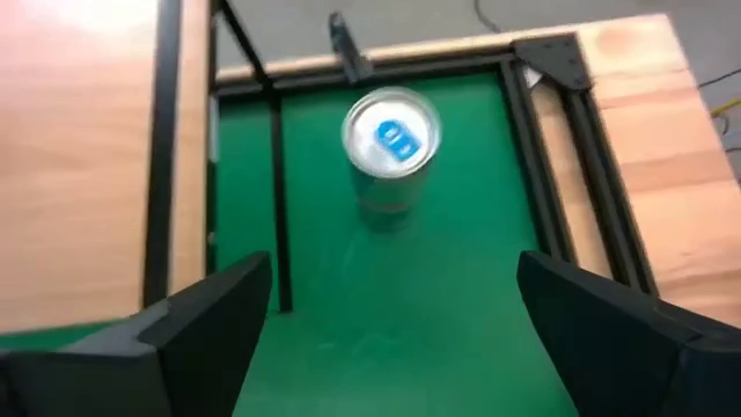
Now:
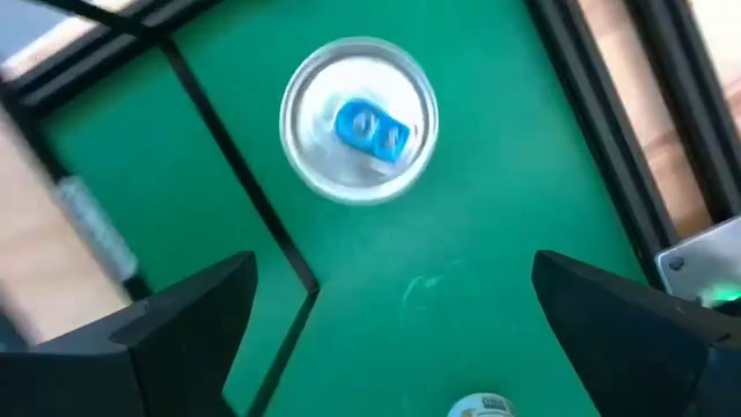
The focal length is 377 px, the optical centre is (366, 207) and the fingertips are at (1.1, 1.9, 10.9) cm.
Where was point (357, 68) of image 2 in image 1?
[395, 108]
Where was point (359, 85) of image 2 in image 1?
[395, 116]
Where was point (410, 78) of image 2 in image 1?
[424, 119]
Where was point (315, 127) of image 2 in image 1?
[364, 128]
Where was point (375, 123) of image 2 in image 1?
[399, 135]
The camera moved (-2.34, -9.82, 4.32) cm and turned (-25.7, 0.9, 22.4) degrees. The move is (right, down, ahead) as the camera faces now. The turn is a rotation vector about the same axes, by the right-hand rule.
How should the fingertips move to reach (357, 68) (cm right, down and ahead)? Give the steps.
Match in image 1: (395, 108)
Lens distortion: small
Without the rotation = (395, 108) rotated by (25.7, -0.9, -22.4) degrees = (306, -113)
Disparity in y = -113 − 68 = -181 px
Pixels from centre = -113 − 207 = -320 px
Depth = (focal length × move down − pixels from centre × move ahead) / disparity = (377 × (-9.82) − (-320) × 4.32) / (-181) = (-3702.14 − (-1382.4)) / (-181) = -2319.74 / (-181) = 12.8 cm
Right of the camera = (x − centre x) × depth / focal length = (357 − 366) × 12.8 / 377 = -0.3 cm
Down from the camera = (y − centre y) × depth / focal length = (68 − 207) × 12.8 / 377 = -4.7 cm
Offset = (right, down, depth) − fingertips = (-0.3, -4.7, 12.8) − (1.1, 1.9, 10.9) = (-1.4, -6.6, 1.9) cm
Between the fingers? no
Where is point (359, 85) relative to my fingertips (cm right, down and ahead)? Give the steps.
Match in image 1: (395, 116)
Lens distortion: small
Without the rotation = (395, 116) rotated by (25.7, -0.9, -22.4) degrees = (311, -101)
Disparity in y = -101 − 85 = -186 px
Pixels from centre = -101 − 207 = -308 px
Depth = (focal length × move down − pixels from centre × move ahead) / disparity = (377 × (-9.82) − (-308) × 4.32) / (-186) = (-3702.14 − (-1330.56)) / (-186) = -2371.58 / (-186) = 12.8 cm
Right of the camera = (x − centre x) × depth / focal length = (359 − 366) × 12.8 / 377 = -0.2 cm
Down from the camera = (y − centre y) × depth / focal length = (85 − 207) × 12.8 / 377 = -4.1 cm
Offset = (right, down, depth) − fingertips = (-0.2, -4.1, 12.8) − (1.1, 1.9, 10.9) = (-1.3, -6.0, 1.9) cm
Between the fingers? no
